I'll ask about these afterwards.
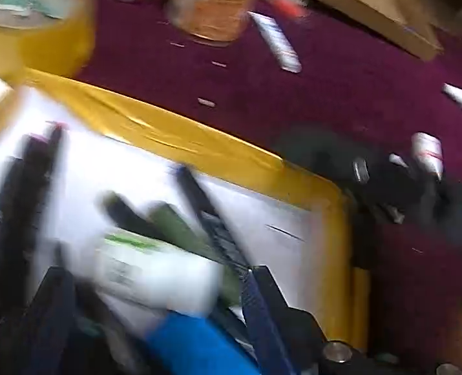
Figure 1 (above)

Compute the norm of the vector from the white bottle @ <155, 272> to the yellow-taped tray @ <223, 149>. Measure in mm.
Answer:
Around 107 millimeters
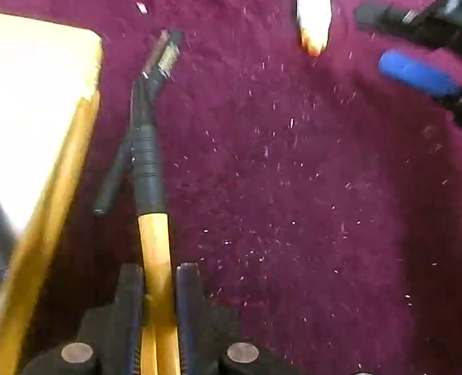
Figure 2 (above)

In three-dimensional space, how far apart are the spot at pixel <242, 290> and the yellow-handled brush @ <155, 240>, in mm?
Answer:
Around 83 millimeters
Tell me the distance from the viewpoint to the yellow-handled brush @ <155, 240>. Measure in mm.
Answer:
Around 118 millimeters
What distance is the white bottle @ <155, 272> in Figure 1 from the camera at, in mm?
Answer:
Around 183 millimeters
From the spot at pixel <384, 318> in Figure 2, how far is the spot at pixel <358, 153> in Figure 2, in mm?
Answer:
Around 108 millimeters
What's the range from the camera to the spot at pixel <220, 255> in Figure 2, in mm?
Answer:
Around 194 millimeters
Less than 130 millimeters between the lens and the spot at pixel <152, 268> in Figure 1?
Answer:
No
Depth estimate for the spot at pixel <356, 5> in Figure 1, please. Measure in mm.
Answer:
Around 536 millimeters
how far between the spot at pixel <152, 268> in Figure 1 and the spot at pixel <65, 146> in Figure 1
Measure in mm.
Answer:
Around 115 millimeters
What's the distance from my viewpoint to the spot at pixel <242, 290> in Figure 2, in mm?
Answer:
Around 189 millimeters
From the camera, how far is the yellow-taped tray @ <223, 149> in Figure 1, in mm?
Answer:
Around 263 millimeters
